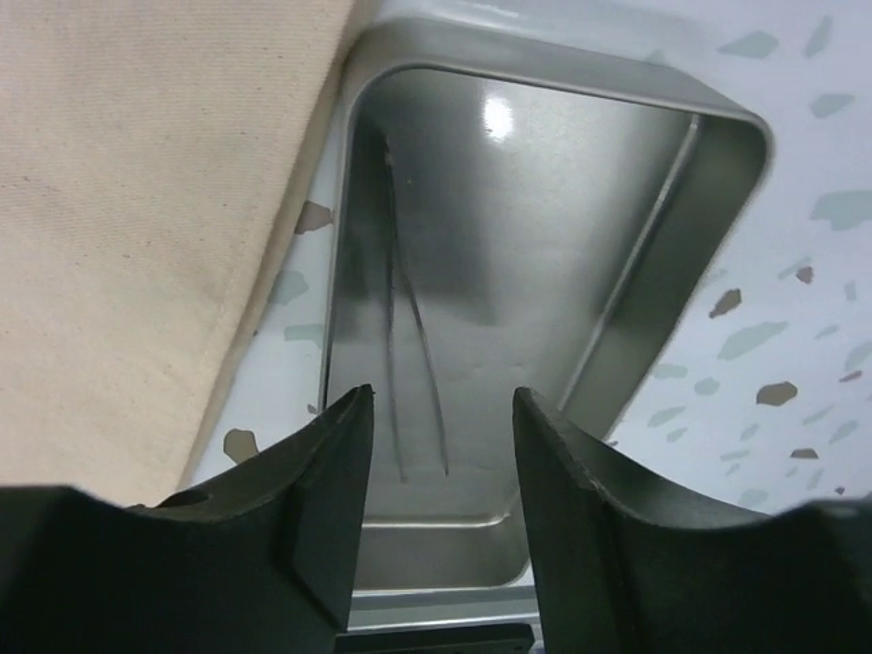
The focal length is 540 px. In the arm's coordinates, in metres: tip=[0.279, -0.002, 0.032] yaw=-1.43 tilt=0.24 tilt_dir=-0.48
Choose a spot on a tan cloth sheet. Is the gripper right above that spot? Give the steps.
Tan cloth sheet: pixel (161, 121)
Spot straight below the gripper: (431, 343)
Offset right in the image: about -0.056 m
Offset up in the image: about 0.074 m
Image right, in the arm's axes = (cos(yaw), sin(yaw)) = (cos(-1.43), sin(-1.43)) = (0.140, -0.990)
Image up, in the arm's axes = (-sin(yaw), cos(yaw)) = (0.990, 0.140)
Move = offset right * image right + offset up * image up = -0.056 * (0.140, -0.990) + 0.074 * (0.990, 0.140) = (0.065, 0.066) m
Goal = tip + move = (0.279, -0.002) + (0.065, 0.066) = (0.344, 0.064) m
Distance to move = sqrt(0.065^2 + 0.066^2) = 0.093 m
Lined up (within 0.02 m)? 0.093 >= 0.02, so no
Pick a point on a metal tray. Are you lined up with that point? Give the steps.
Metal tray: pixel (542, 196)
Spot straight below the gripper: (431, 343)
Offset right in the image: about 0.029 m
Offset up in the image: about 0.048 m
Image right, in the arm's axes = (cos(yaw), sin(yaw)) = (cos(-1.43), sin(-1.43)) = (0.140, -0.990)
Image up, in the arm's axes = (-sin(yaw), cos(yaw)) = (0.990, 0.140)
Move = offset right * image right + offset up * image up = 0.029 * (0.140, -0.990) + 0.048 * (0.990, 0.140) = (0.052, -0.022) m
Goal = tip + move = (0.279, -0.002) + (0.052, -0.022) = (0.331, -0.024) m
Distance to move = sqrt(0.052^2 + (-0.022)^2) = 0.056 m
Lined up (within 0.02 m)? 0.056 >= 0.02, so no
